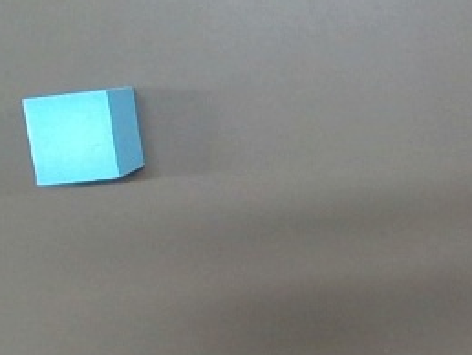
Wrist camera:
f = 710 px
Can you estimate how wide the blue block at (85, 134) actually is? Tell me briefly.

About 75 mm.

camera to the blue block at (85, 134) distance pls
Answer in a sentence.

It's roughly 478 mm from the lens.

